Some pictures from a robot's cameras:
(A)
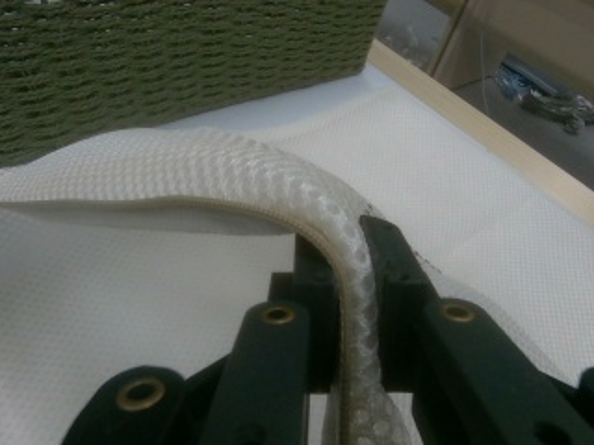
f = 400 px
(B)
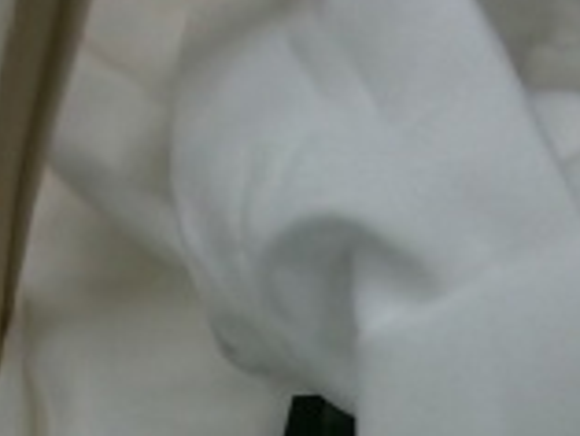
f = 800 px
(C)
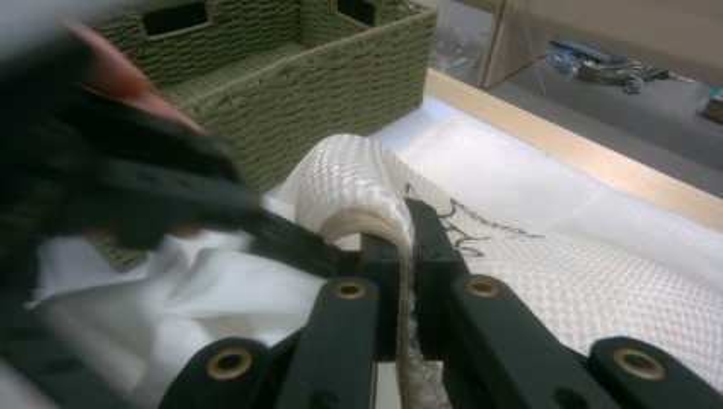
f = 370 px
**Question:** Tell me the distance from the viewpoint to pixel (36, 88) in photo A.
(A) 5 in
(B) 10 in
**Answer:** (B)

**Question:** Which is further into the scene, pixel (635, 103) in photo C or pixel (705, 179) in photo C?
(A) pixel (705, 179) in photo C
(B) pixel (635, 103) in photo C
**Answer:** (B)

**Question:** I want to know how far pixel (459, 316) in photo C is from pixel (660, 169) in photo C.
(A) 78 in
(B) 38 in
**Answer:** (A)

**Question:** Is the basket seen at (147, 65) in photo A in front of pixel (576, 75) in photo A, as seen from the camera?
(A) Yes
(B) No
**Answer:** (A)

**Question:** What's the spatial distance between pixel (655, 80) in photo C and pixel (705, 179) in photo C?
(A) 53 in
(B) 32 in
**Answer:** (B)

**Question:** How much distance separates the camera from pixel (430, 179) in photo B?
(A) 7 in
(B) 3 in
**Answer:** (B)

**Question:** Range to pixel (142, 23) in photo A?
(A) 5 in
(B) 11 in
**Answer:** (B)

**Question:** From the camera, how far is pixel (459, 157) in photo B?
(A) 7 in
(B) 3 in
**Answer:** (B)

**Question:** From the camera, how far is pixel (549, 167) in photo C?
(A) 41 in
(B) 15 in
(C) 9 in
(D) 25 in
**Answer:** (B)

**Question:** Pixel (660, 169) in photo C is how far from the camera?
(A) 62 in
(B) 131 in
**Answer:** (A)

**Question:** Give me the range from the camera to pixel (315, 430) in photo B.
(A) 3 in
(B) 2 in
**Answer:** (A)

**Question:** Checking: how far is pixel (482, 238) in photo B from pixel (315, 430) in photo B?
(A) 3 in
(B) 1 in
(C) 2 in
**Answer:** (B)

